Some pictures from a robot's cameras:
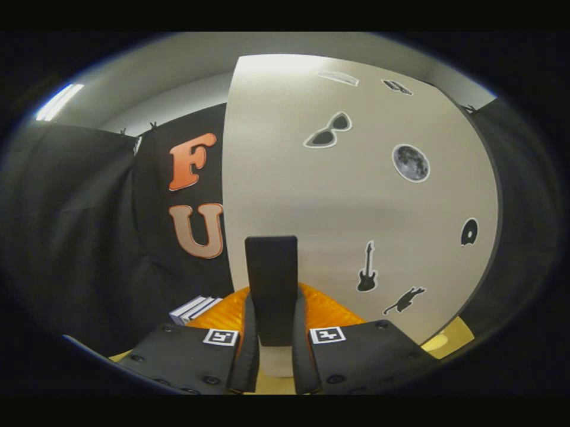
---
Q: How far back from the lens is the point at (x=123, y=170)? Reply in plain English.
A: The depth is 1052 millimetres.
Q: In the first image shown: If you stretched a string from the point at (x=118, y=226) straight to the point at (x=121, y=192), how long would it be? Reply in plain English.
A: About 291 millimetres.
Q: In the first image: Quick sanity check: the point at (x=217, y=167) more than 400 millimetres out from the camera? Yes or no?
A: yes
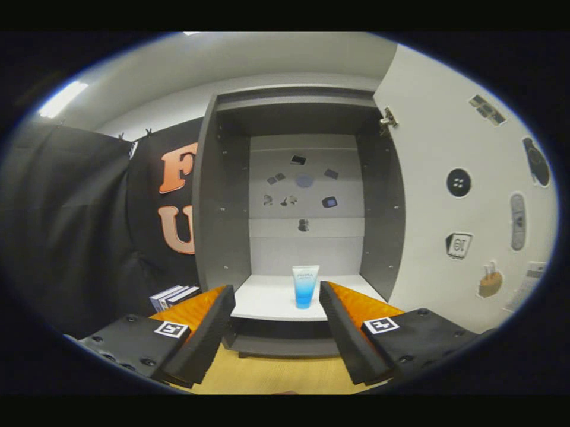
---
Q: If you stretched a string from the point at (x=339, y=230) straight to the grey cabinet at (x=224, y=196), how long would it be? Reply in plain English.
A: I'd say 422 millimetres.
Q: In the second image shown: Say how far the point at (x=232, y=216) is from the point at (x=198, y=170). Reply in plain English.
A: approx 209 millimetres
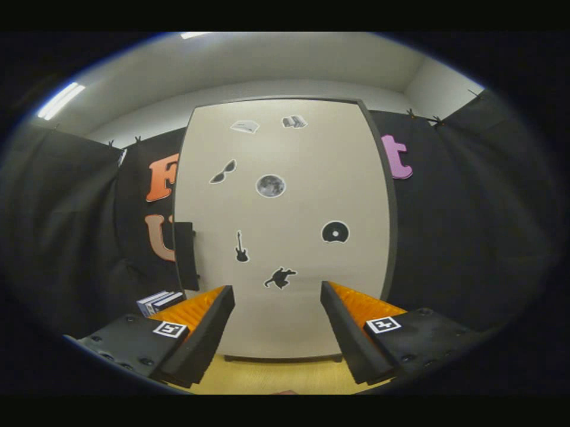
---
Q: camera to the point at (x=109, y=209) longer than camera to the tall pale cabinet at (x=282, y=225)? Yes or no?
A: yes
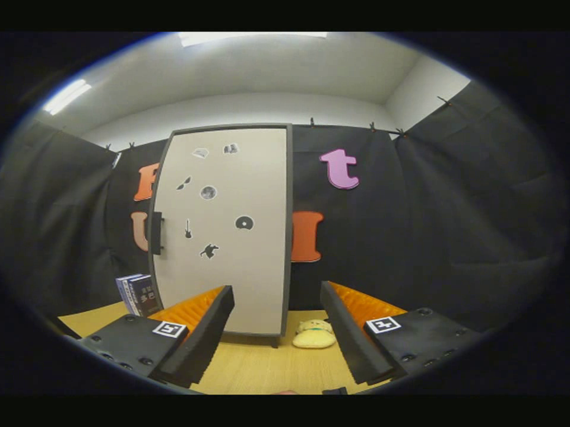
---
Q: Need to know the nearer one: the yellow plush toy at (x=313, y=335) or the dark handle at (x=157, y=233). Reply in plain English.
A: The dark handle is closer.
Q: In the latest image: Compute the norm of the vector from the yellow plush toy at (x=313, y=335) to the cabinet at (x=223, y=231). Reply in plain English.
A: 537 millimetres or so.
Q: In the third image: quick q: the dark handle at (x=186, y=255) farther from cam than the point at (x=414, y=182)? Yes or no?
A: no
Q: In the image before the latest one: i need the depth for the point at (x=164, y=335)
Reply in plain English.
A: That's 65 millimetres.
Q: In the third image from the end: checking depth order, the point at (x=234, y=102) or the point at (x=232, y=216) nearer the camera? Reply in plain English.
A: The point at (x=234, y=102) is nearer.
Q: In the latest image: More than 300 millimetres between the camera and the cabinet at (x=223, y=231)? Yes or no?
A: yes
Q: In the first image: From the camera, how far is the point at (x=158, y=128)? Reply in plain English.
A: It's roughly 1155 millimetres from the lens.
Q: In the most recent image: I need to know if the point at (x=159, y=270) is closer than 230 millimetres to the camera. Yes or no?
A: no
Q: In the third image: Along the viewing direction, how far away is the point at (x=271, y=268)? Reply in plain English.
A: Roughly 307 millimetres.
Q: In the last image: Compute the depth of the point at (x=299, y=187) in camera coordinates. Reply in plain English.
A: 1065 millimetres.
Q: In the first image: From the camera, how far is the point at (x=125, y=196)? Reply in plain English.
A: Depth: 1059 millimetres.
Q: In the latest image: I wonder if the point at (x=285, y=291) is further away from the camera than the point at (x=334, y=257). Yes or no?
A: no
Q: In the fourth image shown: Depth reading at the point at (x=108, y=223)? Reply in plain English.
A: Roughly 1092 millimetres from the viewpoint.
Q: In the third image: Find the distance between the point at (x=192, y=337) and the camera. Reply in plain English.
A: About 74 millimetres from the camera.
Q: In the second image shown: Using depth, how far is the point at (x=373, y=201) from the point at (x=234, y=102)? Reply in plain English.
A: It's about 516 millimetres.
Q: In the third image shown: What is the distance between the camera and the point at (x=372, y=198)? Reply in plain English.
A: Roughly 316 millimetres from the viewpoint.
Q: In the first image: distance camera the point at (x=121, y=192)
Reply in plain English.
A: I'd estimate 1036 millimetres.
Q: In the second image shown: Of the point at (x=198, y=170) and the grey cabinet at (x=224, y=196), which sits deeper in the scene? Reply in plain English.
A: The grey cabinet at (x=224, y=196) lies farther out.
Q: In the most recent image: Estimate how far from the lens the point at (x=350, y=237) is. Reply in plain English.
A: That's 1025 millimetres.
